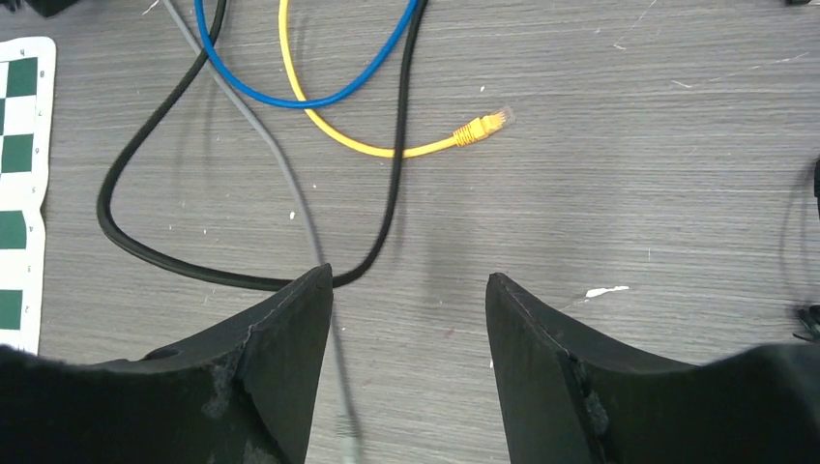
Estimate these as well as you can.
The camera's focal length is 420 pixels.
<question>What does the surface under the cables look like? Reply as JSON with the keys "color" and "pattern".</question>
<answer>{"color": "grey", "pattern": "wood grain"}</answer>
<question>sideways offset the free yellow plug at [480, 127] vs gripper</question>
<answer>Looks like 5.0 cm right.</answer>
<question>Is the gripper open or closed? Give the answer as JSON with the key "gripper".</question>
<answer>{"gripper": "open"}</answer>
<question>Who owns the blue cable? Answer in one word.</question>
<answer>Unknown</answer>
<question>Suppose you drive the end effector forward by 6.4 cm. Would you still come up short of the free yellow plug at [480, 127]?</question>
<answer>Yes.</answer>
